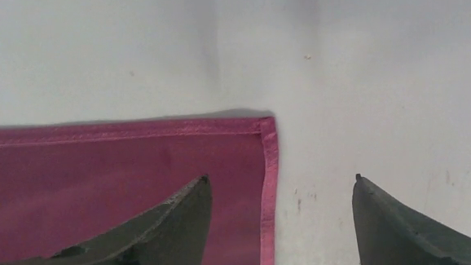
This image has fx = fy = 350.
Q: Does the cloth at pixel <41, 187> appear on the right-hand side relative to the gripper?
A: no
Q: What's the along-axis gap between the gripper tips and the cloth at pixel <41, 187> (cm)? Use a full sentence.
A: Counting only the direction the gripper points, the cloth at pixel <41, 187> is ahead of the jaw tips by 1.1 cm.
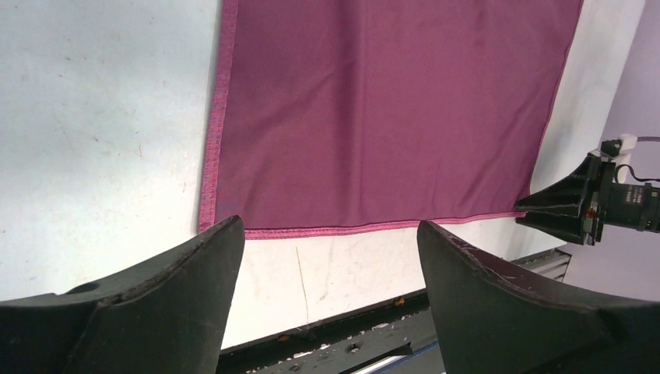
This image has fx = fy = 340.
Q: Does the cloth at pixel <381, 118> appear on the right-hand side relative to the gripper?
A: yes
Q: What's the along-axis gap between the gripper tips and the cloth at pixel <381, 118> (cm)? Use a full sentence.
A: Counting only the direction the gripper points, the cloth at pixel <381, 118> is ahead of the jaw tips by 13.8 cm.
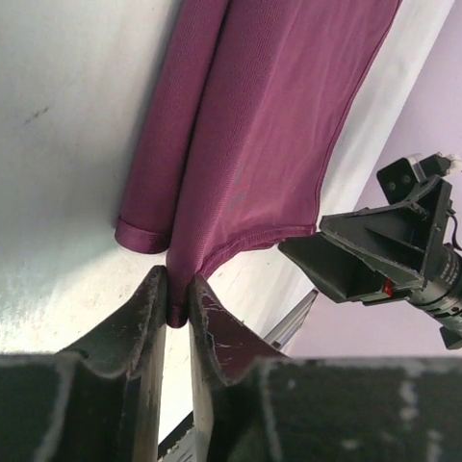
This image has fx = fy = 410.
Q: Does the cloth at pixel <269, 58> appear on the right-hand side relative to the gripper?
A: yes
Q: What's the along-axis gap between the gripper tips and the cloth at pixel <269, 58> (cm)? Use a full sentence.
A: Counting only the direction the gripper points, the cloth at pixel <269, 58> is ahead of the jaw tips by 4.7 cm.
